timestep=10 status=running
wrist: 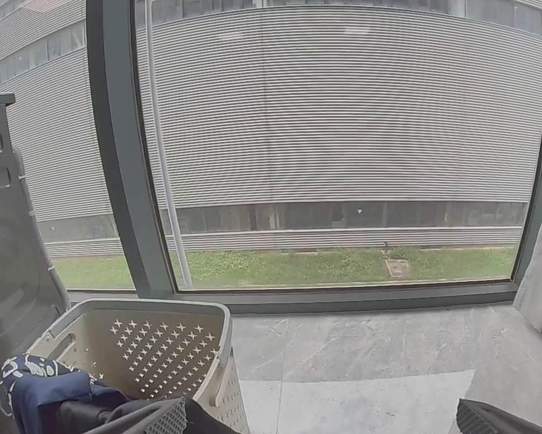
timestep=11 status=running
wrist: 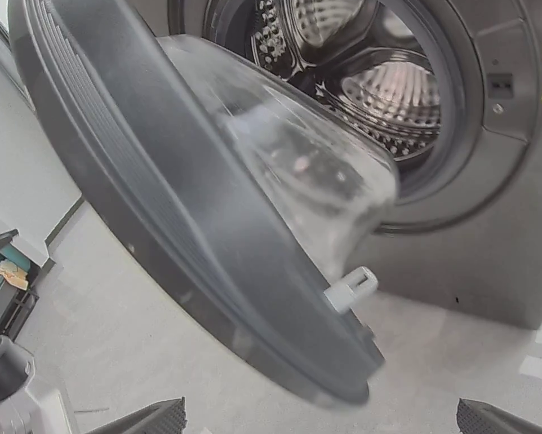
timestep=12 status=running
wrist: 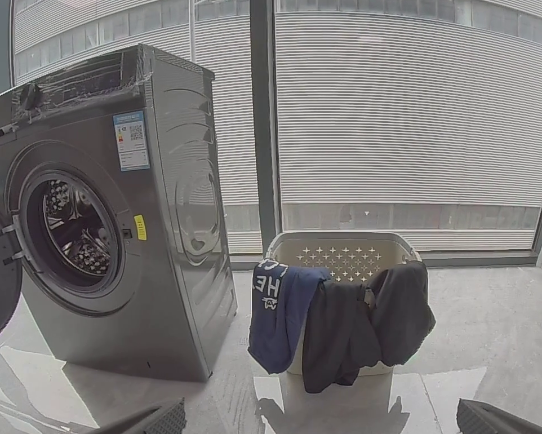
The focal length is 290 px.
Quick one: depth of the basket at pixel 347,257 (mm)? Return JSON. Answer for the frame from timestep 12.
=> {"estimate_mm": 874}
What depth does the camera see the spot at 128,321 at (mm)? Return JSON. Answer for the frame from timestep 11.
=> {"estimate_mm": 1131}
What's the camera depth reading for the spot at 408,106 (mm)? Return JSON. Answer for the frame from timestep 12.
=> {"estimate_mm": 1187}
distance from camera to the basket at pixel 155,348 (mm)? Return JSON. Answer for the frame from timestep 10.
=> {"estimate_mm": 601}
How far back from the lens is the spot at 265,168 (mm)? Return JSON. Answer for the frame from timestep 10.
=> {"estimate_mm": 986}
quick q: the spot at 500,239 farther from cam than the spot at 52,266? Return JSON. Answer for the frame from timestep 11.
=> {"estimate": false}
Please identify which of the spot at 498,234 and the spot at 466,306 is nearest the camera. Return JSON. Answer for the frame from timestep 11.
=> {"estimate": "spot at 498,234"}
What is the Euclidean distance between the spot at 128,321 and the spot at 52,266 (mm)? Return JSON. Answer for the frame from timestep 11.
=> {"estimate_mm": 1808}
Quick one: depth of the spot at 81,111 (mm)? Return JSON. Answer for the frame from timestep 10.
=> {"estimate_mm": 961}
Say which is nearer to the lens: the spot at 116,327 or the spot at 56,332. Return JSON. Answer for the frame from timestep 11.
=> {"estimate": "spot at 116,327"}
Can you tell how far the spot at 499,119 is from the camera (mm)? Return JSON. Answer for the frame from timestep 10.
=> {"estimate_mm": 821}
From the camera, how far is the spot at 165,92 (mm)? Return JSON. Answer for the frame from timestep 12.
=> {"estimate_mm": 599}
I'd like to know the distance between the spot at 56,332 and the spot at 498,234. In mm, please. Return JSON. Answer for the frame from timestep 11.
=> {"estimate_mm": 2087}
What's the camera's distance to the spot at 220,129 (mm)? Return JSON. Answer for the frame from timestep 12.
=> {"estimate_mm": 1299}
